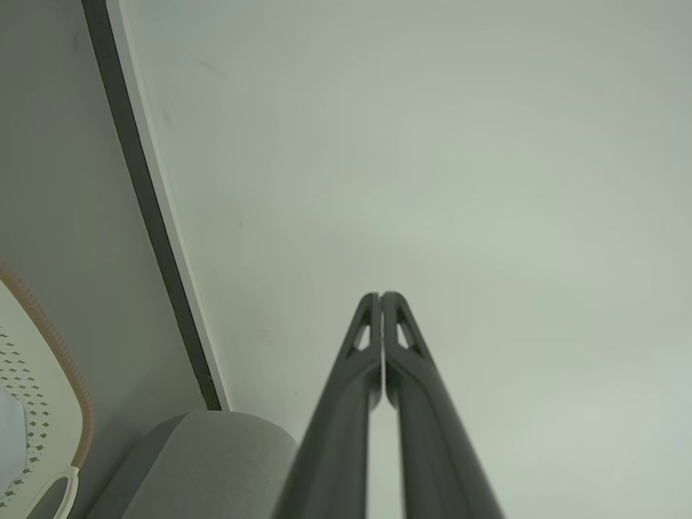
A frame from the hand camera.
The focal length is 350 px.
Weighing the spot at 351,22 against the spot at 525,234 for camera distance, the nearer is the spot at 351,22.
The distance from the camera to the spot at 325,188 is 664 mm.
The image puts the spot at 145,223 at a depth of 736 mm.
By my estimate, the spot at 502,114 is 574 mm from the camera.
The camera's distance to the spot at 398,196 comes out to 656 mm.
